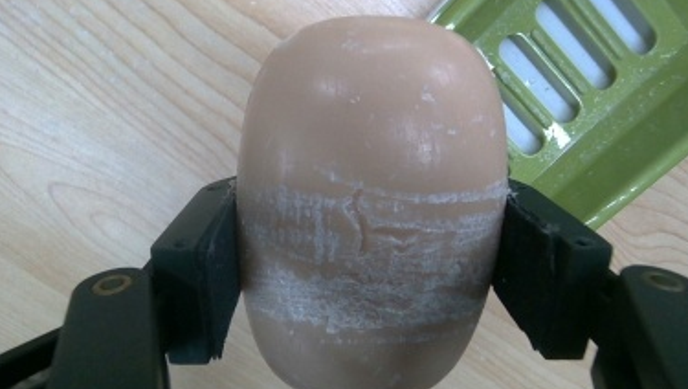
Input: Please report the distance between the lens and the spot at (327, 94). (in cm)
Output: 6.7 centimetres.
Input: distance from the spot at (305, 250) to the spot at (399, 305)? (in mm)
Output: 21 millimetres.
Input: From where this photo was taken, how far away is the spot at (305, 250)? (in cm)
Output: 7.4 centimetres.
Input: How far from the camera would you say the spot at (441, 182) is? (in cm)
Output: 7.1 centimetres.
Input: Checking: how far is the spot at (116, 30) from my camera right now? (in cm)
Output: 15.5 centimetres.
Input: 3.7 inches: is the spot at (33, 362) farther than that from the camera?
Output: Nope.
